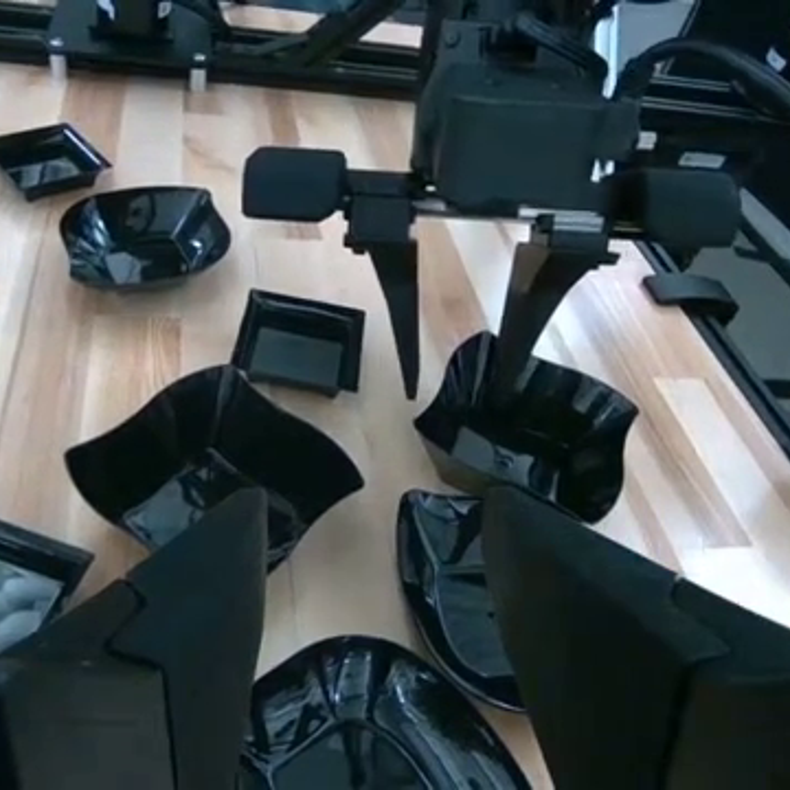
| Euclidean distance to the wavy-rimmed dish seen at column 529, row 431 from fingertips | 9 in |
